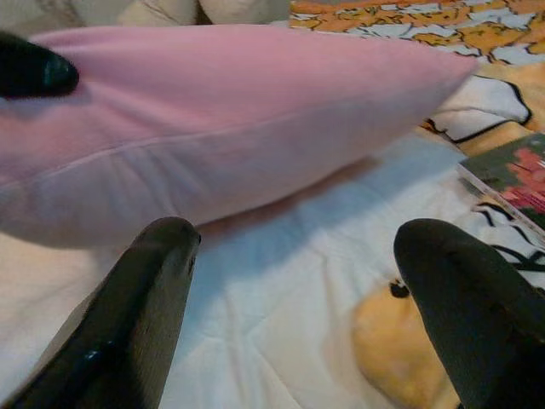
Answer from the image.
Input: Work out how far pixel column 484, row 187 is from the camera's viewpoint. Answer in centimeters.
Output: Approximately 31.0 cm.
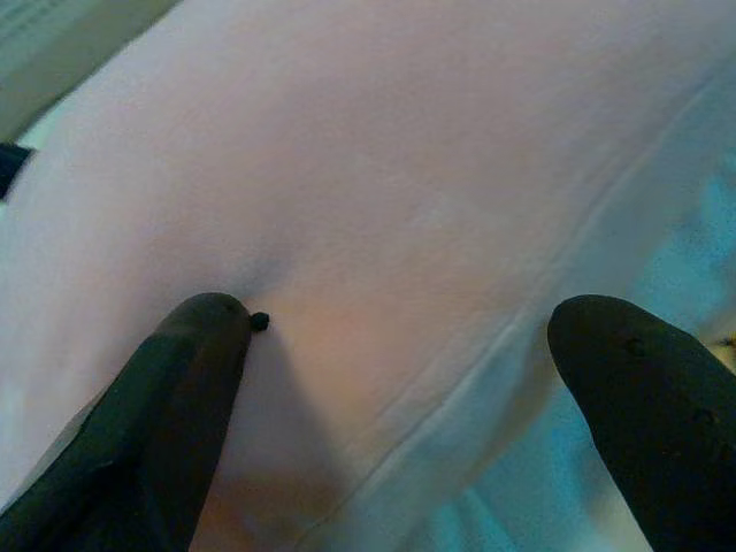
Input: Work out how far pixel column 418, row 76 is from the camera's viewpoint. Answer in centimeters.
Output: Approximately 11.2 cm.
